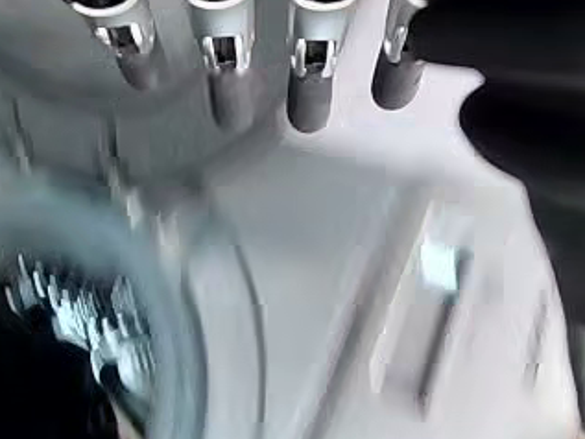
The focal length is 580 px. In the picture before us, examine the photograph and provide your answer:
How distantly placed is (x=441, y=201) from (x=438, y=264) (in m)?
0.042

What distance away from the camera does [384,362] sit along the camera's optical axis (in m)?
0.337

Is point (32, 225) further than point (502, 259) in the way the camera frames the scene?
Yes

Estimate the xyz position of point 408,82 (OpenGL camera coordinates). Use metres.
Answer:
(0.035, 0.041, -0.170)

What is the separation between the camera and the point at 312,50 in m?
0.157

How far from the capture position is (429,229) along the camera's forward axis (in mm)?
363

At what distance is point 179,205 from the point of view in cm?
38.8

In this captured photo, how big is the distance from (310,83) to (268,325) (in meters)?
0.204

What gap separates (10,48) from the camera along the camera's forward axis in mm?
368

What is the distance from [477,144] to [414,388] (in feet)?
0.900

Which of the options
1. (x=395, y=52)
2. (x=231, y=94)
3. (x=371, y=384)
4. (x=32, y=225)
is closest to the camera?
(x=395, y=52)

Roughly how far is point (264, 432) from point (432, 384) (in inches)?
3.86

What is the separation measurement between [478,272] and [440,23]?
0.988 ft

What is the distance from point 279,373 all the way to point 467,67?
0.951 feet

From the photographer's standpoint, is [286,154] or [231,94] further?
[286,154]

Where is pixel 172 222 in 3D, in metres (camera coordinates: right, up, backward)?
(-0.081, -0.002, -0.384)

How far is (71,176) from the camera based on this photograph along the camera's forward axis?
1.358ft

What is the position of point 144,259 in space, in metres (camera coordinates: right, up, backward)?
(-0.097, -0.026, -0.378)

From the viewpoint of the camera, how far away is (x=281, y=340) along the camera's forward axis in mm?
346

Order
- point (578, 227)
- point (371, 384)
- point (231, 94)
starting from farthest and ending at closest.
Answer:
point (371, 384) > point (231, 94) > point (578, 227)

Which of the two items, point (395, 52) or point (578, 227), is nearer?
point (578, 227)

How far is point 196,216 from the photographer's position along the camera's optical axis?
0.383 metres

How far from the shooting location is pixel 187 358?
350mm
